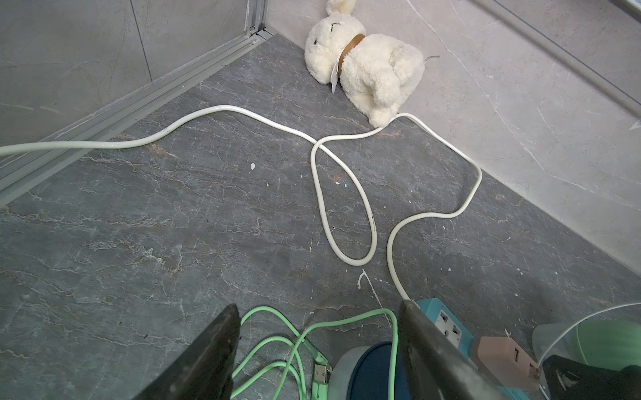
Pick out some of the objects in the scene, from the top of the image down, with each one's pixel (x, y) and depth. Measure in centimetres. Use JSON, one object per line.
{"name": "white plush toy", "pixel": [378, 73], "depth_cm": 38.8}
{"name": "green usb cable", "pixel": [293, 365], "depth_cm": 22.1}

